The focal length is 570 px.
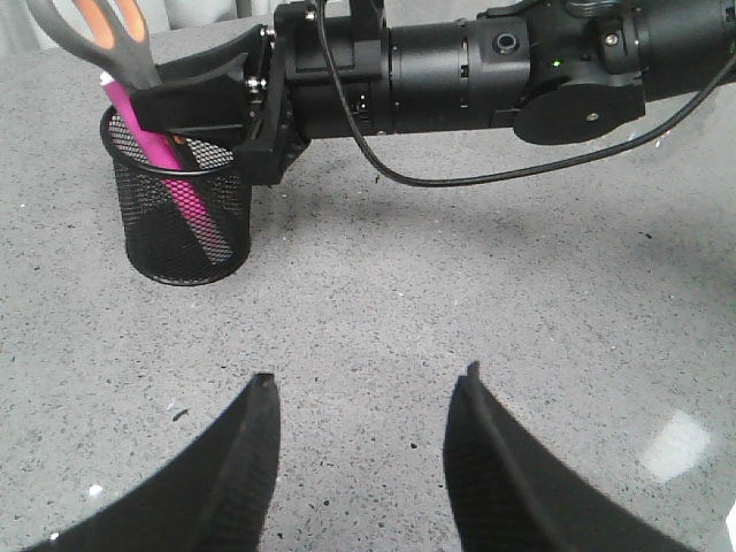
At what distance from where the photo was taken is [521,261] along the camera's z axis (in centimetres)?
44.9

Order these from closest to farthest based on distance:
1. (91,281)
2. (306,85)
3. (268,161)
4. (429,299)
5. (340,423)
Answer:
(268,161) → (306,85) → (340,423) → (91,281) → (429,299)

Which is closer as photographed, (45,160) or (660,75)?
(660,75)

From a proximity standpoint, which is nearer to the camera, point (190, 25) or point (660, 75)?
point (660, 75)

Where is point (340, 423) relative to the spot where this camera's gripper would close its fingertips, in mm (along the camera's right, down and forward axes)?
(-15, 64, 207)

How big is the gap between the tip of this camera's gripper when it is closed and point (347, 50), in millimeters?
208

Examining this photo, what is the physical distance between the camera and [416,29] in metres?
0.29

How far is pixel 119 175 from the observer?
0.32 meters

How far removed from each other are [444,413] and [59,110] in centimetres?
38.8

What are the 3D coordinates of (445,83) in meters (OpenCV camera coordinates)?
(0.038, -0.085, 0.284)

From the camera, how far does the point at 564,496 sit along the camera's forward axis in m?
0.07

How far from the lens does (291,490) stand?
292mm

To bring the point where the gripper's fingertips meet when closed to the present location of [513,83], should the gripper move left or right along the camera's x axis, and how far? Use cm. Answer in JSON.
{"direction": "right", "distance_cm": 7.2}

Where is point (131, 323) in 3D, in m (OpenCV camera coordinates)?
(-0.142, 0.042, 0.342)

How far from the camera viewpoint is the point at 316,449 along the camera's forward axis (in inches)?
12.21

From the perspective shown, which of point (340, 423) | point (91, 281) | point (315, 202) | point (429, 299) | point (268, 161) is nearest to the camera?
point (268, 161)

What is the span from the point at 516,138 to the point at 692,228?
181 mm

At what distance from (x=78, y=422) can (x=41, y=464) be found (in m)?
0.03

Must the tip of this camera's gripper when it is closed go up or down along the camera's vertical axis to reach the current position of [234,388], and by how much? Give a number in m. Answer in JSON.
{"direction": "down", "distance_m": 0.044}

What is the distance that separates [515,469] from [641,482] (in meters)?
0.31

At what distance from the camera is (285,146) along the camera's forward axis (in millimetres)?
274

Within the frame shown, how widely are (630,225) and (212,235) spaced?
1.206ft

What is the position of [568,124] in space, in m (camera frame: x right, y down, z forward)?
(0.103, -0.066, 0.295)

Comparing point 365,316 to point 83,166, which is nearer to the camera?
point 365,316

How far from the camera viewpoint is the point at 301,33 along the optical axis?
0.28m

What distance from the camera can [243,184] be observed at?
32.1 centimetres

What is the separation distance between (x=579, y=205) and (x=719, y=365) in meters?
0.17
